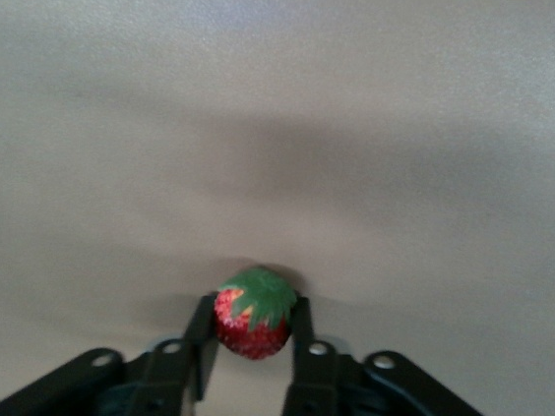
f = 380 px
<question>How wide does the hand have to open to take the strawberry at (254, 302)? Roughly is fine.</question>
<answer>approx. 3 cm</answer>
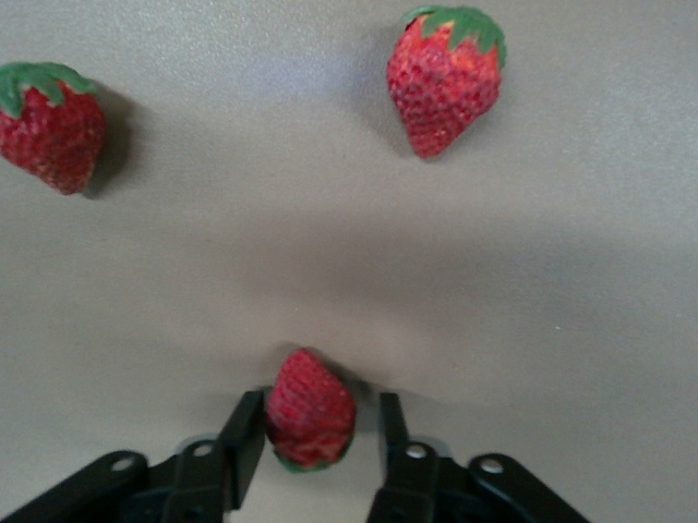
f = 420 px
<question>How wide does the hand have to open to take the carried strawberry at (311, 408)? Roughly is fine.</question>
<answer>approx. 3 cm</answer>
